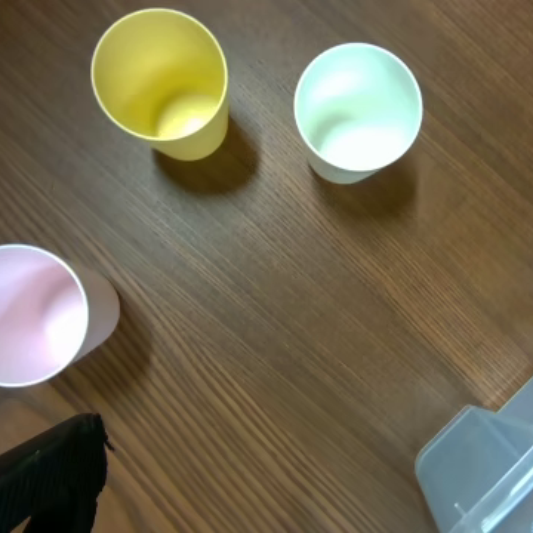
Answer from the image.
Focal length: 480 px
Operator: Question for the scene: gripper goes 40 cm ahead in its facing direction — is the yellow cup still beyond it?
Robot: No.
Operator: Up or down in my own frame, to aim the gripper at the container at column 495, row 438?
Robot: It's down.
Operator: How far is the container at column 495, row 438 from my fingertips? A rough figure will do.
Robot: About 26 cm.
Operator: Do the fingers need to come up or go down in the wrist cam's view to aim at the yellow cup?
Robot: The gripper should go up.
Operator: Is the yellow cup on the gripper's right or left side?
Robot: Looks like left.
